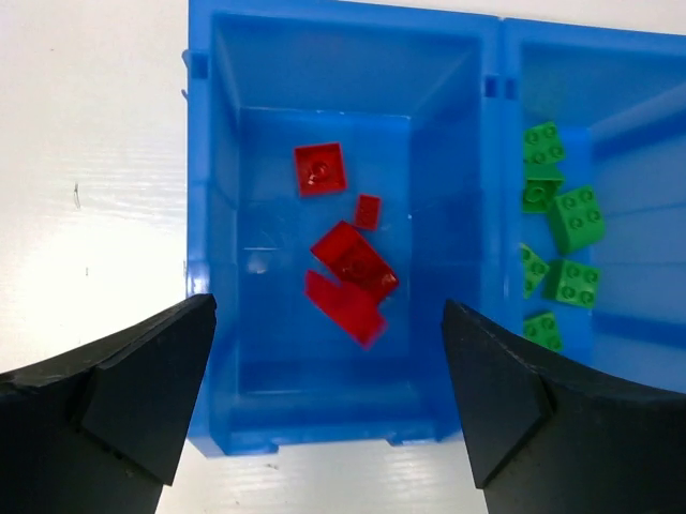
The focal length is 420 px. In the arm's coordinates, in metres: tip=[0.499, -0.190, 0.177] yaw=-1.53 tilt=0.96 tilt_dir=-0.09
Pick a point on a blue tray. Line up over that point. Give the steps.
Blue tray: pixel (427, 96)
Where the gripper would land: (296, 297)
Offset right in the picture ≈ 0.079 m
Offset up in the picture ≈ 0.133 m
Picture right, in the arm's axes = (cos(yaw), sin(yaw)) = (cos(-1.53), sin(-1.53)) = (0.041, -0.999)
Picture up, in the arm's axes = (-sin(yaw), cos(yaw)) = (0.999, 0.041)
Move = offset right × picture right + offset up × picture up = 0.079 × (0.041, -0.999) + 0.133 × (0.999, 0.041) = (0.136, -0.073) m
New position = tip + move = (0.499, -0.190) + (0.136, -0.073) = (0.635, -0.263) m
Length of the move = √(0.136² + (-0.073)²) = 0.154 m
Lined up before moving (within 0.02 m)? 0.154 ≥ 0.02, so no
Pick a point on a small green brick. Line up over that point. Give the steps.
Small green brick: pixel (541, 331)
Where the gripper would land: (296, 297)
Offset right in the picture ≈ 0.186 m
Offset up in the picture ≈ -0.025 m
Picture right, in the arm's axes = (cos(yaw), sin(yaw)) = (cos(-1.53), sin(-1.53)) = (0.041, -0.999)
Picture up, in the arm's axes = (-sin(yaw), cos(yaw)) = (0.999, 0.041)
Move = offset right × picture right + offset up × picture up = 0.186 × (0.041, -0.999) + (-0.025) × (0.999, 0.041) = (-0.017, -0.187) m
New position = tip + move = (0.499, -0.190) + (-0.017, -0.187) = (0.482, -0.377) m
Length of the move = √((-0.017)² + (-0.187)²) = 0.188 m
Lined up before moving (within 0.02 m)? 0.188 ≥ 0.02, so no
